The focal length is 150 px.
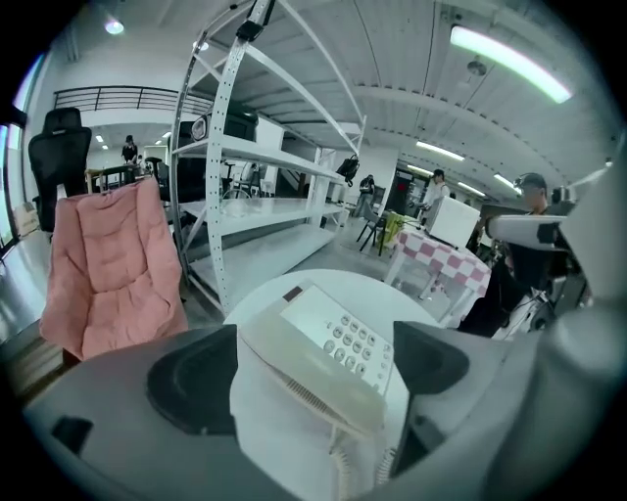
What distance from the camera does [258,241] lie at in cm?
149.3

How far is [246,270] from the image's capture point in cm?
105.6

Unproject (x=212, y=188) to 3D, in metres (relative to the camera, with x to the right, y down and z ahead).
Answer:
(-0.397, -0.240, 0.476)

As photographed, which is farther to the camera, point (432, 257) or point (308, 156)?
point (308, 156)

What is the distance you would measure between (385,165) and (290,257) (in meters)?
4.91

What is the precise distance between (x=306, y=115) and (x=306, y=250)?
127.8cm

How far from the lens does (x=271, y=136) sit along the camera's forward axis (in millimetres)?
3165

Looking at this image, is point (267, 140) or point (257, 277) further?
point (267, 140)

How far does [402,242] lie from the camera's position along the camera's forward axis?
83.6 cm

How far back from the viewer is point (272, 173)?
362.5 centimetres

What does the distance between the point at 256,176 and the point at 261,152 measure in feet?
6.21

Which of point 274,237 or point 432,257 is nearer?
point 432,257

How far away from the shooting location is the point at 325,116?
0.96 m

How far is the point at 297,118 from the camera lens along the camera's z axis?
3.551 ft

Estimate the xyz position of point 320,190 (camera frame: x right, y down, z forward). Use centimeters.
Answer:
(9.7, -101.2, 236.5)

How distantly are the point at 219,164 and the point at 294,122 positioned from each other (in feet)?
3.88

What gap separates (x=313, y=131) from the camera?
1.36 m

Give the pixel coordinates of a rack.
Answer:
(245, 195)
